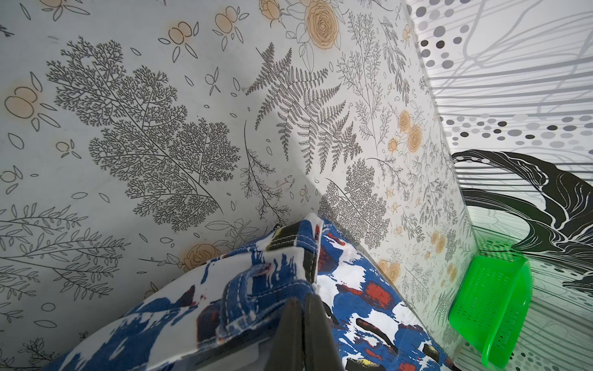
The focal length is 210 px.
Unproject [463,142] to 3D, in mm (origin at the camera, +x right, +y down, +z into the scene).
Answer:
(314, -80, 398)

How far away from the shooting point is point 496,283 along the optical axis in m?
0.531

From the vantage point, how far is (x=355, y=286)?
223 mm

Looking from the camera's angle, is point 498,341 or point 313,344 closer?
point 313,344

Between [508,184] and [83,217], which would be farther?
[508,184]

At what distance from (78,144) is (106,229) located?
0.185 feet

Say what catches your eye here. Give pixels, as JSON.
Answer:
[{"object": "waistband", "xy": [288, 244]}]

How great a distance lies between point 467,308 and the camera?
0.545 m

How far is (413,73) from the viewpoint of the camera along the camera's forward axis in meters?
0.312

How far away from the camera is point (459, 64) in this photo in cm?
30.4

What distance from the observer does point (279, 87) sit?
0.200m

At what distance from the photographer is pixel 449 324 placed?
2.022 ft

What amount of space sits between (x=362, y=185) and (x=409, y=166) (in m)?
0.115

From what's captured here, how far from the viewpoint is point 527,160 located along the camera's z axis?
0.353 m

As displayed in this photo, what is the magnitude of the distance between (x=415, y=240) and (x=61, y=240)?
1.553 feet

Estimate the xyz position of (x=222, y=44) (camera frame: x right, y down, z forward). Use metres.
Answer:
(-0.062, -0.107, 0.167)

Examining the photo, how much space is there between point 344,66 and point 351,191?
0.143 meters

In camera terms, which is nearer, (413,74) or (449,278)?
(413,74)
